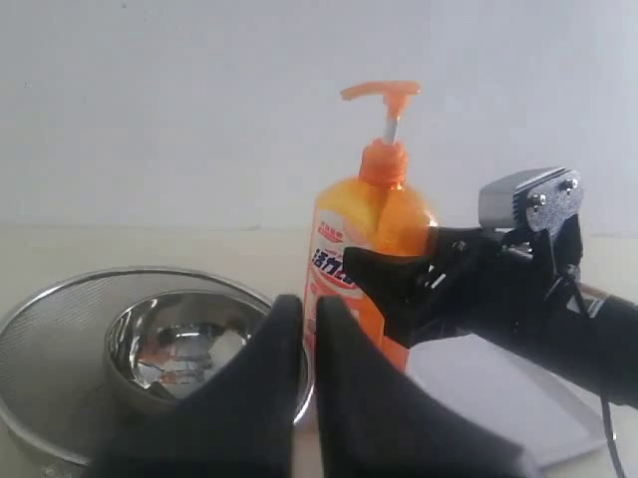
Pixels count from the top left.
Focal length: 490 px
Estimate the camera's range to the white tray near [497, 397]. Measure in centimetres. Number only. 49.8
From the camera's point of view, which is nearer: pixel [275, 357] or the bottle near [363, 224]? pixel [275, 357]
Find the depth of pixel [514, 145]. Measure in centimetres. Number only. 81.1
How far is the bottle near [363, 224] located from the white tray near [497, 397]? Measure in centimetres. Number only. 28.2
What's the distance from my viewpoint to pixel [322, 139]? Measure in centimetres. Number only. 68.1
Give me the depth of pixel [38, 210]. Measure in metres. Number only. 0.584
